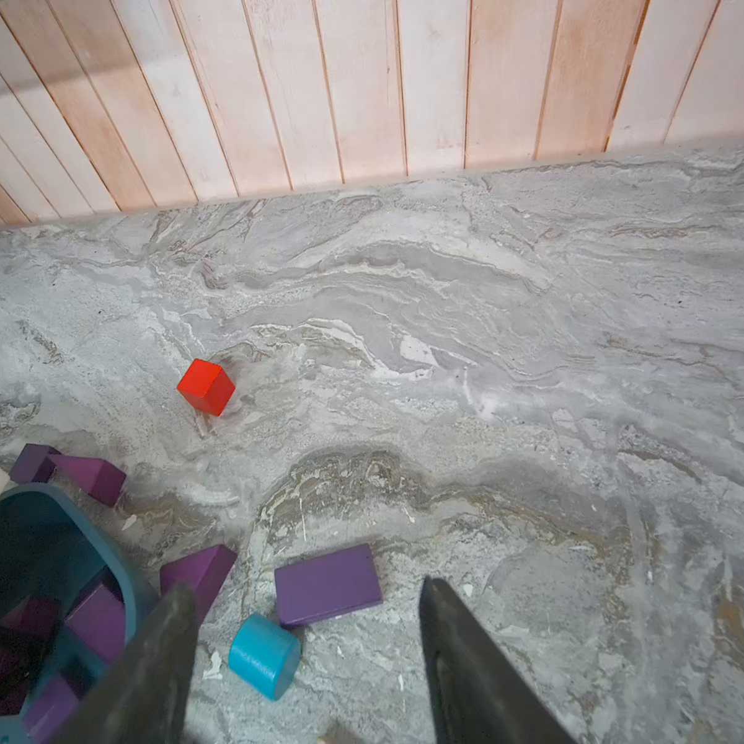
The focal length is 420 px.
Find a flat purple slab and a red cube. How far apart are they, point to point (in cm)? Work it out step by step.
Flat purple slab: at (341, 580), depth ≈ 24.4 cm
Red cube: at (206, 386), depth ≈ 33.4 cm
Offset in the image plane ≈ 14.4 cm
Depth offset = 33.4 − 24.4 = 9.0 cm
Total distance = √(offset in the image plane² + depth offset²) = √(14.4² + 9.0²) = 17.0 cm
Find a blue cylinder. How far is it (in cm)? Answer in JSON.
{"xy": [263, 653], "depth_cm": 22.1}
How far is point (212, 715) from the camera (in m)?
0.236
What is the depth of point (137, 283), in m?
0.494
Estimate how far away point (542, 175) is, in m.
0.406
